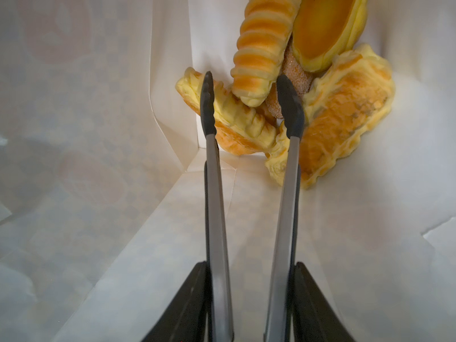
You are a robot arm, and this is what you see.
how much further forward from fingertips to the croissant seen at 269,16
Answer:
Approx. 0.137 m.
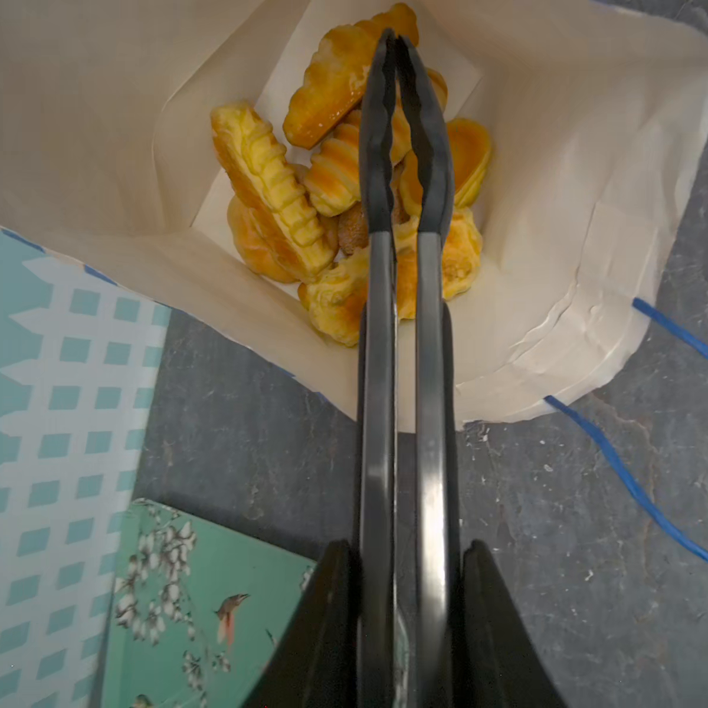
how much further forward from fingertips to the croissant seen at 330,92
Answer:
Approx. 0.246 m.
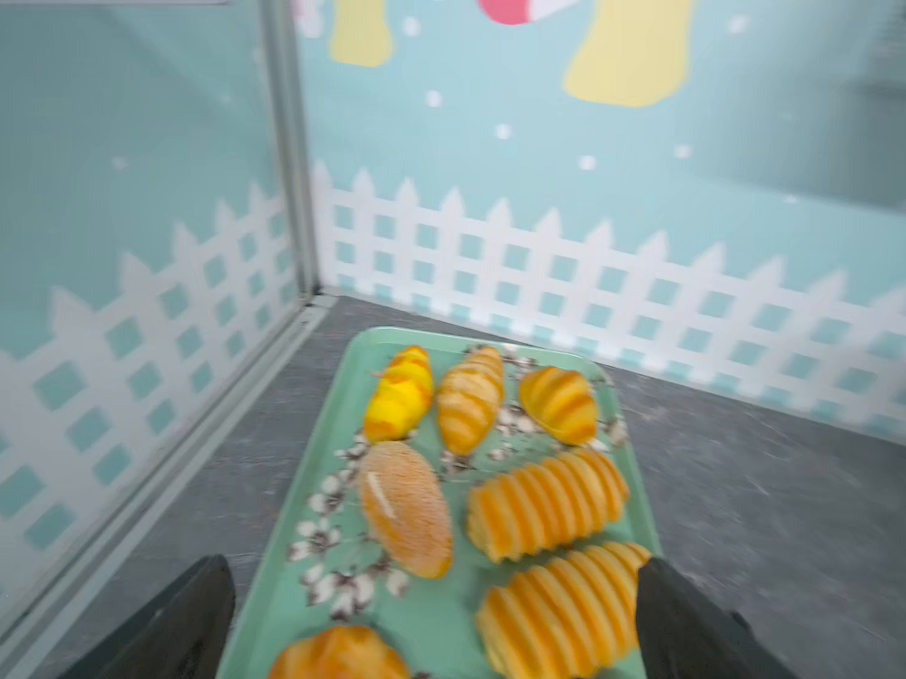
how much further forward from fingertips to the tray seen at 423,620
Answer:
Approx. 0.121 m.
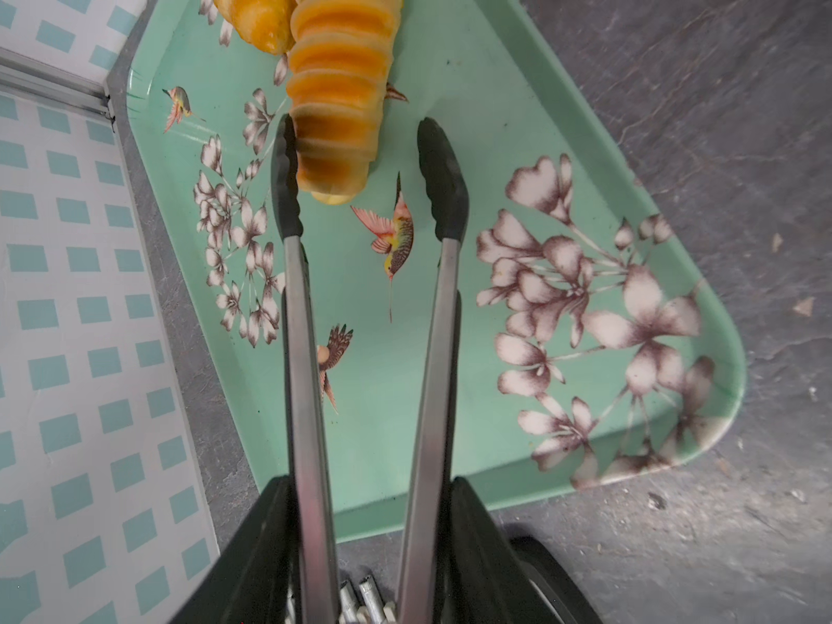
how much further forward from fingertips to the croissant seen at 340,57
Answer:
Approx. 0.151 m.
